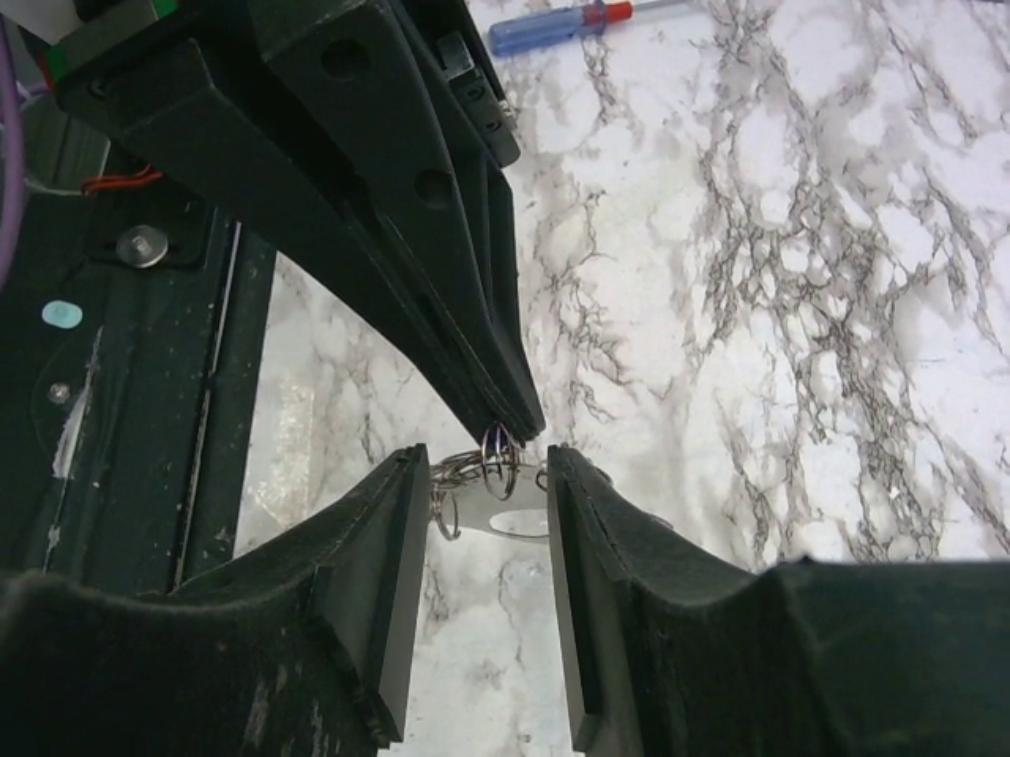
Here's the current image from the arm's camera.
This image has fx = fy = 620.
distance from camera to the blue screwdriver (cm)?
roughly 46.9 cm

